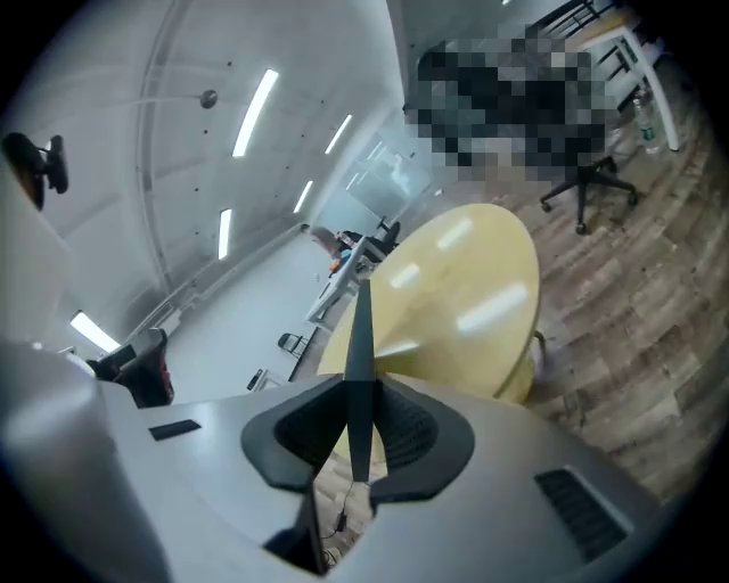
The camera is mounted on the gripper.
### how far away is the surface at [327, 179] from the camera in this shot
18.2 feet.

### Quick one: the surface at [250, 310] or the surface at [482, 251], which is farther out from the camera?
The surface at [250, 310].

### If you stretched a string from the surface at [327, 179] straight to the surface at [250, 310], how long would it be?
16.6 feet.

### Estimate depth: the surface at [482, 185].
6.0 feet.

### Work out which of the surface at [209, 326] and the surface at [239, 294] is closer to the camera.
The surface at [209, 326].

